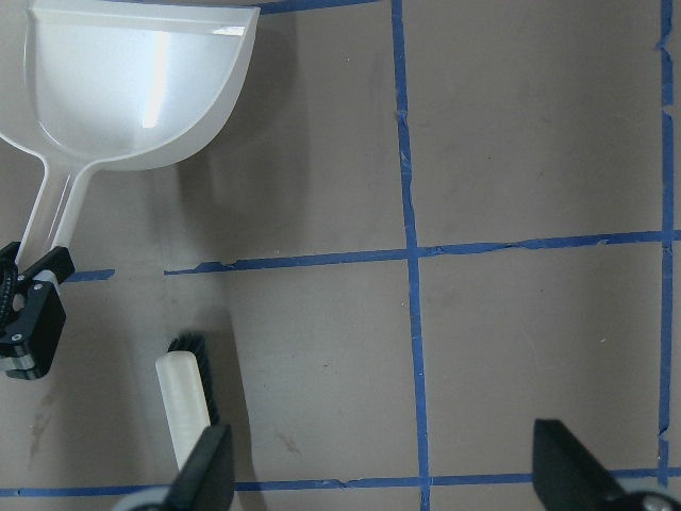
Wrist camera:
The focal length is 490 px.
- I want to know how far the surface at (x=375, y=79) is from the camera. No need to be exact.
- 453 mm
- Depth reading at the surface at (x=525, y=405)? No need to be exact.
- 485 mm
- Now find how far the surface at (x=316, y=419) is from the surface at (x=525, y=405). No need to be exact.
- 207 mm
- distance from camera to the surface at (x=1, y=405)? No need to be exact.
- 534 mm
- What is the distance between the surface at (x=166, y=240) and the surface at (x=375, y=79), measured point to point? No need to be exact.
- 254 mm
